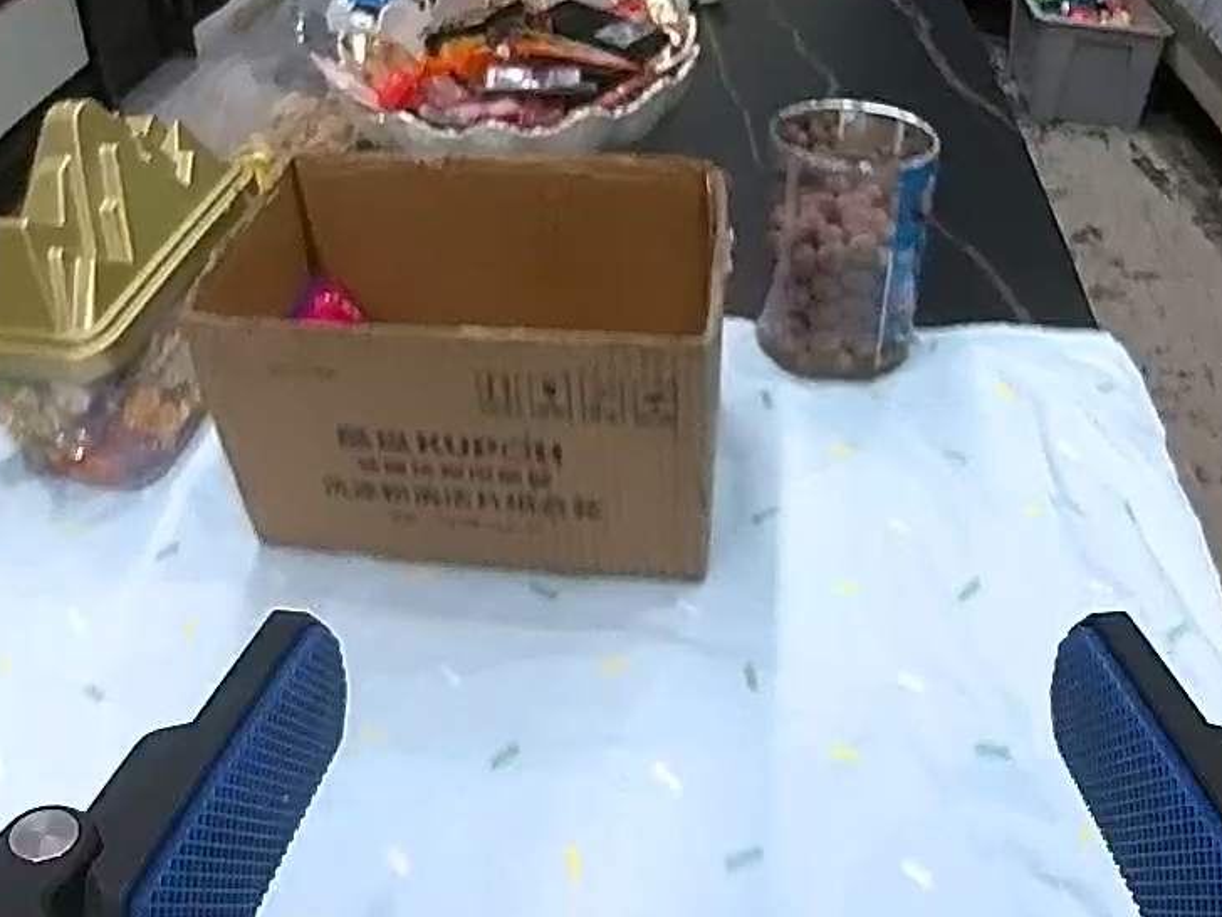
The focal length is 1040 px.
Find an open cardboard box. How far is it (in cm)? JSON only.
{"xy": [479, 383], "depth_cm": 41.5}
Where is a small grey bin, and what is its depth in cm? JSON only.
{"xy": [1086, 29], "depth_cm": 170.7}
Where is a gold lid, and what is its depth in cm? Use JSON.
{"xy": [96, 267], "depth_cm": 48.3}
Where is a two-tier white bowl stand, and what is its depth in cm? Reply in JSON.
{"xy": [502, 83], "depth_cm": 68.7}
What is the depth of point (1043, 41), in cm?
173.5
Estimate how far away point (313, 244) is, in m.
0.549
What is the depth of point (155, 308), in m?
0.512
